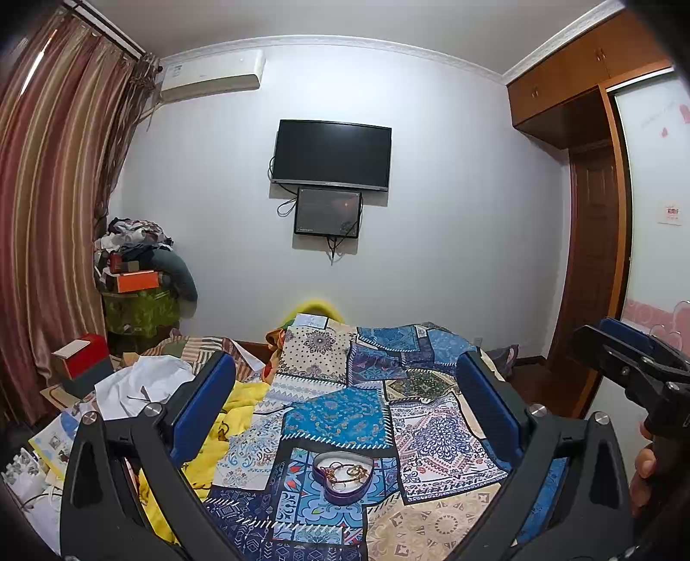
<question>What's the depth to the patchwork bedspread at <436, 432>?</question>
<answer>It's 41.9 cm away.</answer>
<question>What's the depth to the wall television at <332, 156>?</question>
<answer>It's 153.2 cm away.</answer>
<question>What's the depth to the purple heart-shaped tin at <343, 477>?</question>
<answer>It's 33.2 cm away.</answer>
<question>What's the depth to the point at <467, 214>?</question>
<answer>It's 170.6 cm away.</answer>
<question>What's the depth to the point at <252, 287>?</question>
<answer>It's 170.6 cm away.</answer>
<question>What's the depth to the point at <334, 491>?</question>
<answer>It's 29.5 cm away.</answer>
